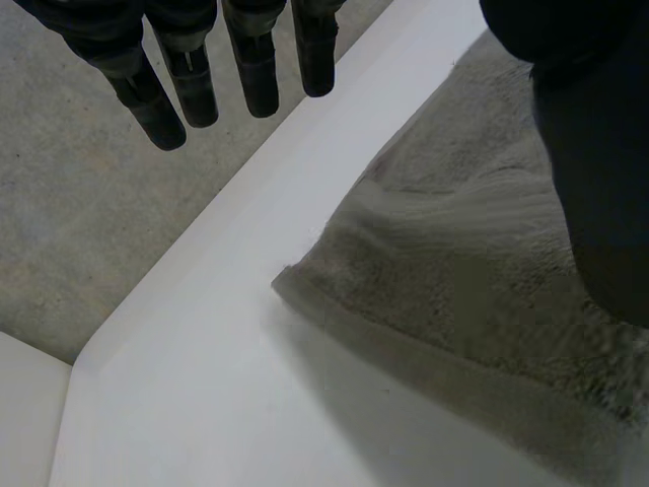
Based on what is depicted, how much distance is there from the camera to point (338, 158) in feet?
1.444

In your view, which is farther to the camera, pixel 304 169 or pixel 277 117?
pixel 277 117

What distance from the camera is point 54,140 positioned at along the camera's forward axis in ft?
1.689

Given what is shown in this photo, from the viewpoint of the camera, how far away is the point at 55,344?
568mm

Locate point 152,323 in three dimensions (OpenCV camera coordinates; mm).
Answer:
(-206, 91, 472)

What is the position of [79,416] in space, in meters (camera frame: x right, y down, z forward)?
(-0.265, 0.183, 0.425)

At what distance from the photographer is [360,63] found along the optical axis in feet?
1.919

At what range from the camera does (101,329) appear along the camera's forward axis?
1.896 ft

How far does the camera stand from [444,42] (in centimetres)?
46.3

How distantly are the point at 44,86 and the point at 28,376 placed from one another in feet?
1.191

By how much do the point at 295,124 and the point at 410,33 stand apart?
0.200 meters

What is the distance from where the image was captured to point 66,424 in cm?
43.4

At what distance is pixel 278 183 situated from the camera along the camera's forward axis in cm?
49.4

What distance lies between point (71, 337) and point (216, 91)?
1.374 ft

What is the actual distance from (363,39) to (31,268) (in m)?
0.600

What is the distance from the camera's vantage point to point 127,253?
23.02 inches

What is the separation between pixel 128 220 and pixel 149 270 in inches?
3.15

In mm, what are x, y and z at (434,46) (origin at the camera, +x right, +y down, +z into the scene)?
(130, -240, 473)

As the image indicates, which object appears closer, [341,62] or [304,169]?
[304,169]

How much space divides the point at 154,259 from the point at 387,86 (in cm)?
41.4
